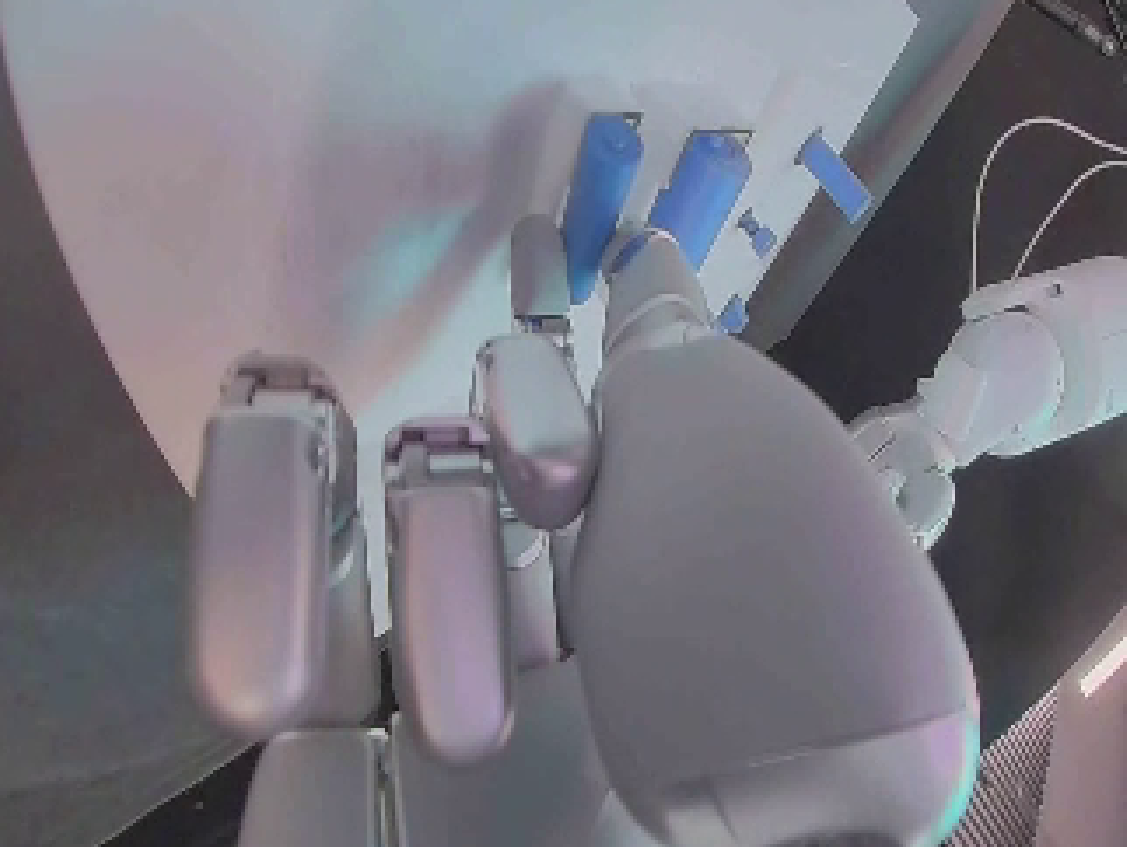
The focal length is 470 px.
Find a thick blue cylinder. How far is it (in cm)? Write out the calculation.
Position in the image: (712, 173)
Edges: (671, 178), (730, 210)
Apparent size = sqrt((730 - 671)**2 + (210 - 178)**2) = 67 px
Actual size ~ 2.1 cm
Distance = focal length * actual size / apparent size = 470 * 2.1 / 67 = 14.7 cm
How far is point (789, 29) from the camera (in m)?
0.159
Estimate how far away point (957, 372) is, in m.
0.314
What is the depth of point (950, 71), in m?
0.412
